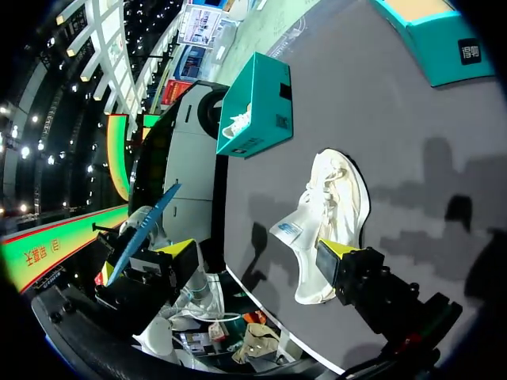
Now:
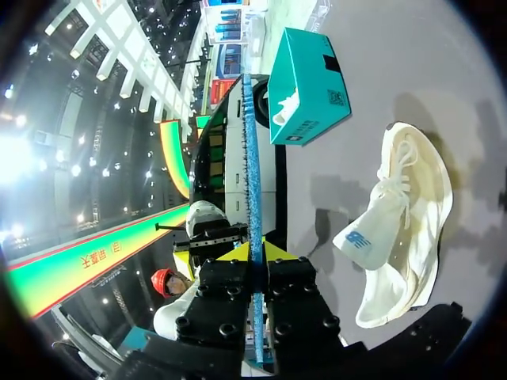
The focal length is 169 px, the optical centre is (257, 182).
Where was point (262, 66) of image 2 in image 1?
[219, 75]
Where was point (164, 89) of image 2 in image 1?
[121, 80]
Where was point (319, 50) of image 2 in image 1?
[278, 78]
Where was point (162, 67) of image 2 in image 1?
[126, 56]
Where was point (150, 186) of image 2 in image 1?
[90, 182]
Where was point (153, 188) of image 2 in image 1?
[92, 184]
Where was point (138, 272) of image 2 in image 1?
[76, 276]
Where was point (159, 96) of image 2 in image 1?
[115, 86]
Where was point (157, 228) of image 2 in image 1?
[94, 228]
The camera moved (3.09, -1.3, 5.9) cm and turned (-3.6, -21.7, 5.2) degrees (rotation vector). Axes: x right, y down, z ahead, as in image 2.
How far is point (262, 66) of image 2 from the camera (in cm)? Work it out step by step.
Same point in image 1: (219, 75)
Lens distortion: too large to triangulate
Estimated depth ≈ 437.2 cm
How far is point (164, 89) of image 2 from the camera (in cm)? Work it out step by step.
Same point in image 1: (121, 80)
Lens distortion: too large to triangulate
Estimated depth ≈ 586.8 cm
